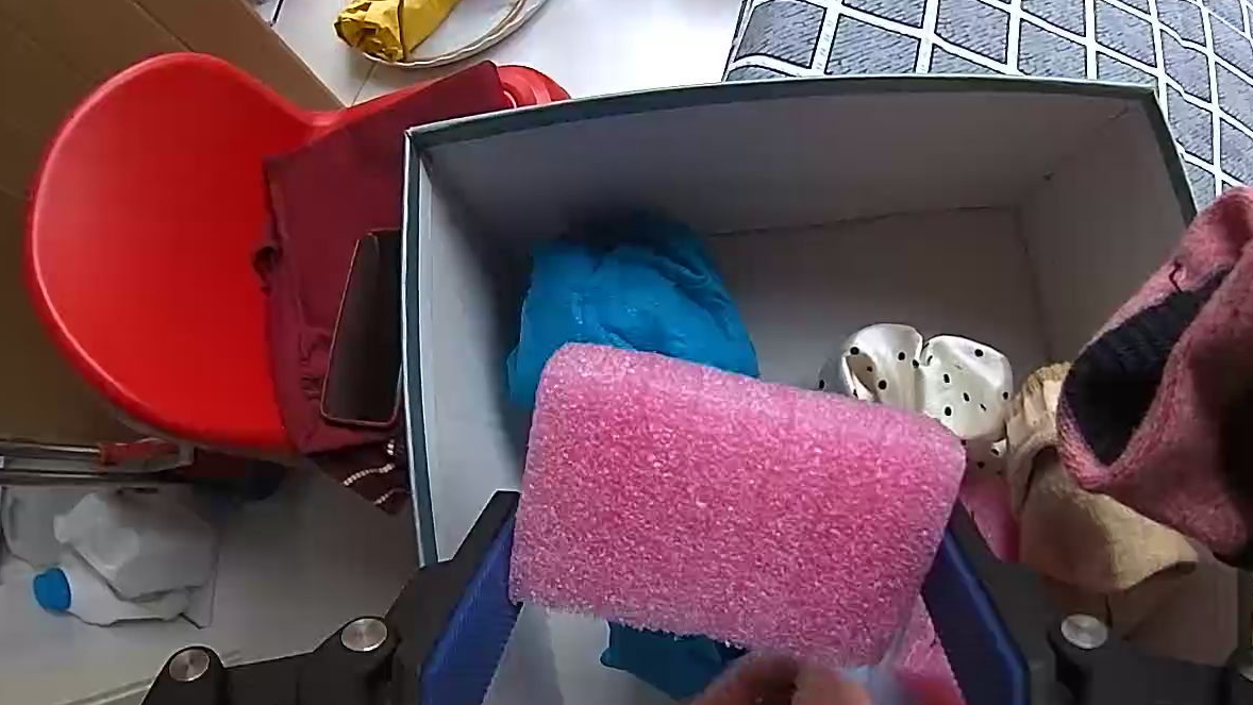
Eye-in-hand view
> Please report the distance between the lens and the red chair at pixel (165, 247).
35.3cm
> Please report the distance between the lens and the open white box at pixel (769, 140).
16.8cm
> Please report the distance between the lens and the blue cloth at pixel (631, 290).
18.0cm
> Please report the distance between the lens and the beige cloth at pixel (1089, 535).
14.7cm
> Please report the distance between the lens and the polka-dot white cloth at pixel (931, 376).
17.1cm
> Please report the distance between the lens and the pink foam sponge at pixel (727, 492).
9.6cm
